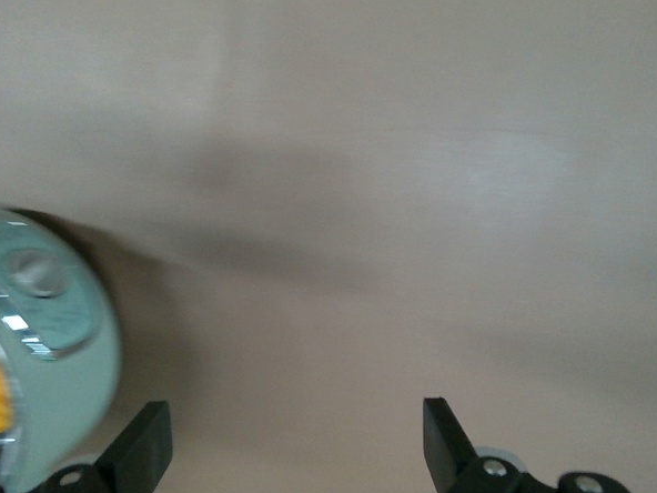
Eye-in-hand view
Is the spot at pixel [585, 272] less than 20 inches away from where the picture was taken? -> Yep
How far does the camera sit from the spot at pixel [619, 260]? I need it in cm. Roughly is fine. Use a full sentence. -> The camera sees the spot at pixel [619, 260] at a depth of 35 centimeters.
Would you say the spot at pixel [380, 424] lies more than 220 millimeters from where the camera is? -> Yep
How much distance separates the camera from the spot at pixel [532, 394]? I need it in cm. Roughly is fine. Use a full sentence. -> The range from the camera to the spot at pixel [532, 394] is 38 centimeters.
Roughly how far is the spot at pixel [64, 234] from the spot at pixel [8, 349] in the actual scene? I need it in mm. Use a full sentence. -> As the crow flies, the spot at pixel [64, 234] to the spot at pixel [8, 349] is 144 millimeters.
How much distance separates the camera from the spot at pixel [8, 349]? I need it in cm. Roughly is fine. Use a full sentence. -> The z-distance from the camera to the spot at pixel [8, 349] is 27 centimeters.
